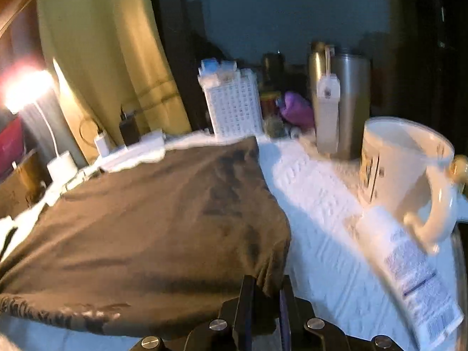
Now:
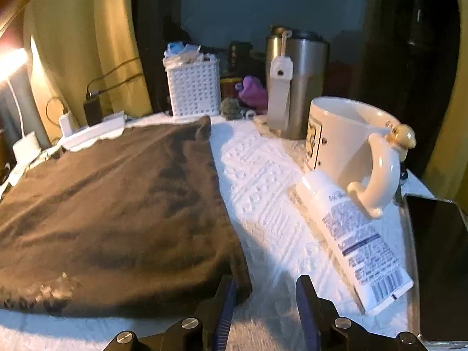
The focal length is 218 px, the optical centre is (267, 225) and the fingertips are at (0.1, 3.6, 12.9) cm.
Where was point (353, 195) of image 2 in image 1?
[410, 229]
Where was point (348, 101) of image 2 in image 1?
[399, 123]
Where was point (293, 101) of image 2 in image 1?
[342, 122]
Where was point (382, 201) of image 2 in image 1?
[440, 238]
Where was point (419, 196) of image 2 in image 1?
out of view
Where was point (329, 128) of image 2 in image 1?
[386, 158]
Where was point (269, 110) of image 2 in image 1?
[317, 132]
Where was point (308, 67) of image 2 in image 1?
[354, 86]
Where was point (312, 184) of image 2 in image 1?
[373, 223]
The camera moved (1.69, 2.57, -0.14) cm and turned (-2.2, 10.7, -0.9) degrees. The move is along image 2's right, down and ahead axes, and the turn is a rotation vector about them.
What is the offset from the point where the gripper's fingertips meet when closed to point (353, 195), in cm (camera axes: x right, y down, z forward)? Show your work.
Same point in image 1: (410, 229)
Lens distortion: too large to triangulate
Depth by eye: about 18.7 cm
Right of the camera: about 7.9 cm
Down from the camera: about -2.8 cm
From the fingertips = (right, down, depth) - fingertips = (7.9, -2.8, 18.7) - (0.1, 3.6, 12.9) = (7.8, -6.4, 5.8) cm
Would the fingertips close on that exact spot? no
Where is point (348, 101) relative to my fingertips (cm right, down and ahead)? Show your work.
Same point in image 1: (399, 123)
Lens distortion: too large to triangulate
Depth by eye: about 22.1 cm
Right of the camera: about 9.9 cm
Down from the camera: about -15.1 cm
From the fingertips = (right, down, depth) - fingertips = (9.9, -15.1, 22.1) - (0.1, 3.6, 12.9) = (9.8, -18.7, 9.2) cm
Would the fingertips close on that exact spot? no
